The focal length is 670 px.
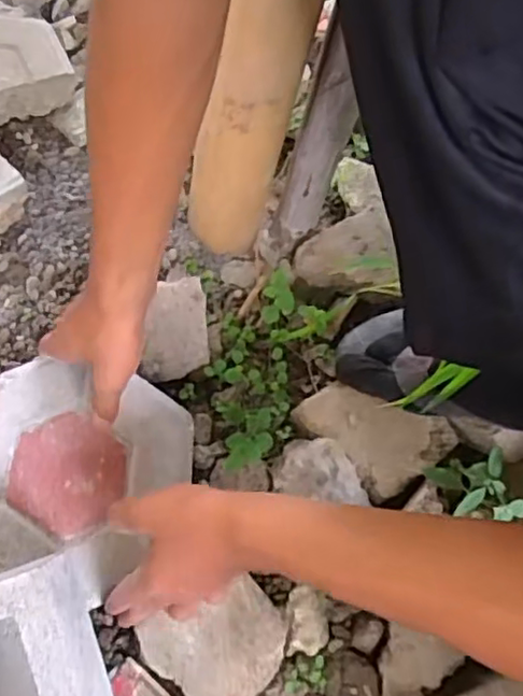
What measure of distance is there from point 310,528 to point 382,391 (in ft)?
0.77

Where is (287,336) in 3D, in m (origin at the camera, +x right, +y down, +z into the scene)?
(0.022, -0.014, 0.662)

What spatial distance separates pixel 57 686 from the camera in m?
0.40

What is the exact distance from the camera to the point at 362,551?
0.37m

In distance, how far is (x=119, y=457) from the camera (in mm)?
547

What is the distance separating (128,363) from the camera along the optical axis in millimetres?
470

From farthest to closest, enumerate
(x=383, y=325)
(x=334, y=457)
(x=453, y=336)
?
(x=383, y=325) > (x=334, y=457) > (x=453, y=336)

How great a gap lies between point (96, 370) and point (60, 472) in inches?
4.29

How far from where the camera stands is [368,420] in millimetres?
618

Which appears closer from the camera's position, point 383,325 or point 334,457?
point 334,457

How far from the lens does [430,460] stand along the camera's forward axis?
2.035 feet

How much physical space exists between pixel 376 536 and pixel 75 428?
10.61 inches

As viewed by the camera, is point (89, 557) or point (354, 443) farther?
point (354, 443)

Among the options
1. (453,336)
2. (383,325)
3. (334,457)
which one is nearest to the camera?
(453,336)

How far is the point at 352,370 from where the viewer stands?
61.6 cm

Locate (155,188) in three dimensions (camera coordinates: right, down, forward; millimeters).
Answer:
(-63, -93, 379)

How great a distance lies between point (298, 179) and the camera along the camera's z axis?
628mm

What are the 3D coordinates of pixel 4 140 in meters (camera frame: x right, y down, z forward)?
(-0.283, -0.229, 0.686)

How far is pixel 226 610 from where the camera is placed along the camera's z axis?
53.7 centimetres

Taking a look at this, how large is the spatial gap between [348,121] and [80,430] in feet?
1.11

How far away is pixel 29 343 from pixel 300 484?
268 mm

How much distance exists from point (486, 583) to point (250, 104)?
0.36m
